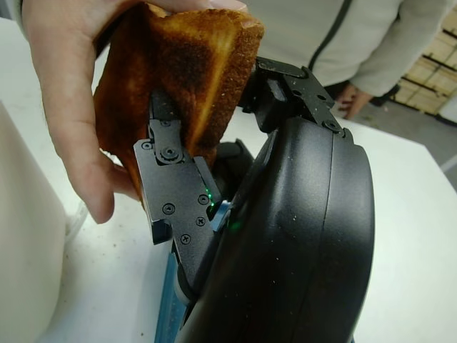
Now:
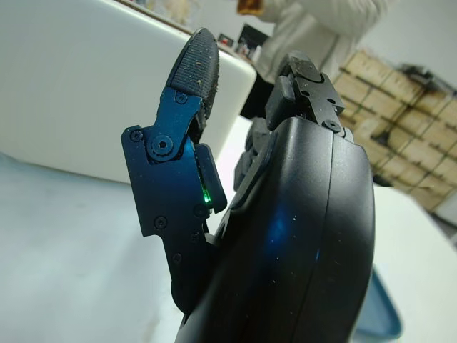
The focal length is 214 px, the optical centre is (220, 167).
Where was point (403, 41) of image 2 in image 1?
out of view
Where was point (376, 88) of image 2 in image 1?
out of view
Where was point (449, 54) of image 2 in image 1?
out of view
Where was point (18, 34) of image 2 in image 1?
out of view
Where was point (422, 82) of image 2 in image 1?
out of view
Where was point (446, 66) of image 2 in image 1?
out of view
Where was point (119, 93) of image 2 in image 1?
out of view
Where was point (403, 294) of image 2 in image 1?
out of view
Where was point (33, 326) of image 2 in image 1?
out of view
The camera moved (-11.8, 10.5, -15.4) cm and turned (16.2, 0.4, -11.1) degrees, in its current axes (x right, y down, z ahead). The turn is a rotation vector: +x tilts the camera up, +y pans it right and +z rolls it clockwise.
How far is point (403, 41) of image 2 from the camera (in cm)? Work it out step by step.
Match in image 1: out of view, so can't triangulate
Depth ~ 210.8 cm
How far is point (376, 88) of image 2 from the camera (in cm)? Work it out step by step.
Match in image 1: out of view, so can't triangulate
Depth ~ 217.2 cm
